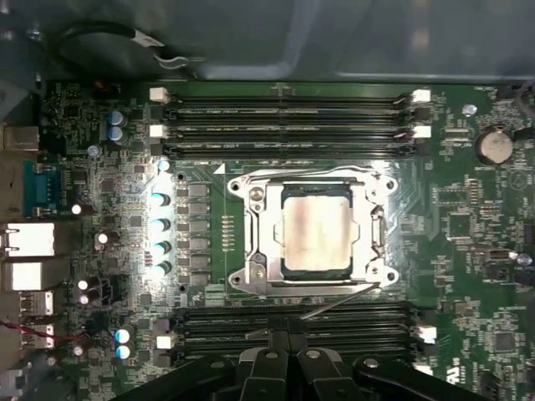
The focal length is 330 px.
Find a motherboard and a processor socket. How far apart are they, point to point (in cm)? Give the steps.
Motherboard: pixel (196, 210), depth ≈ 19.2 cm
Processor socket: pixel (314, 221), depth ≈ 19.4 cm
Difference in the image plane ≈ 6.9 cm
Depth difference = 19.4 - 19.2 = 0.2 cm
Total distance = √(difference in the image plane² + depth difference²) = √(6.9² + 0.2²) = 6.9 cm
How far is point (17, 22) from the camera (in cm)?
13.2
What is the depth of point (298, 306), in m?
0.200
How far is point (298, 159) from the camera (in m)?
0.200
